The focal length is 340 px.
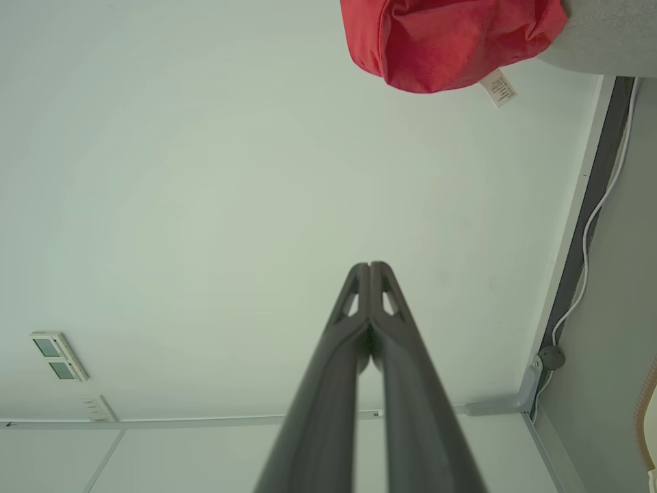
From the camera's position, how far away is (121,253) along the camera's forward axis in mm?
646

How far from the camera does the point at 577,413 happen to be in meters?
0.615

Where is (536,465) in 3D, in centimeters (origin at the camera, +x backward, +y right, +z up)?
(-68.5, 45.2, -47.7)

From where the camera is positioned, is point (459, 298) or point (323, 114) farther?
point (459, 298)

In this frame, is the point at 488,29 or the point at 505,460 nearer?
the point at 488,29

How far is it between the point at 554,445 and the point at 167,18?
41.70 inches

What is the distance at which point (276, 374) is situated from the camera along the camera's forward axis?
830 millimetres

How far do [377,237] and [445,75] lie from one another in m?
0.417

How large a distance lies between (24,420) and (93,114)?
0.862 m

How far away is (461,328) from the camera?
0.764 metres

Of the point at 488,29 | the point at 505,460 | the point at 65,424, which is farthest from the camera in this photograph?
the point at 65,424

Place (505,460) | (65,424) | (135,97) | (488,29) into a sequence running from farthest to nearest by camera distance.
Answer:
(65,424) > (505,460) > (135,97) > (488,29)

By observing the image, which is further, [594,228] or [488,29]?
[594,228]

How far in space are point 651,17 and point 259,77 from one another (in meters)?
0.464

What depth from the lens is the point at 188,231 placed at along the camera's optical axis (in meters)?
0.633

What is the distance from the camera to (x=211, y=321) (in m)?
0.733

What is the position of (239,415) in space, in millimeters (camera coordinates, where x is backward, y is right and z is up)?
(-896, -226, -438)

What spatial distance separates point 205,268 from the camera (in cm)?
67.0

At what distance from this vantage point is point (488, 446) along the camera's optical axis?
734 mm

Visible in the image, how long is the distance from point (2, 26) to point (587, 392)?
109.2cm

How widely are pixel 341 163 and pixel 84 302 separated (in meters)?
0.570

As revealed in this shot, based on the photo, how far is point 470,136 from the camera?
0.550 metres

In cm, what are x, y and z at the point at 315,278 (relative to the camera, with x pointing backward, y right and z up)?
(-68.8, -2.5, -6.4)
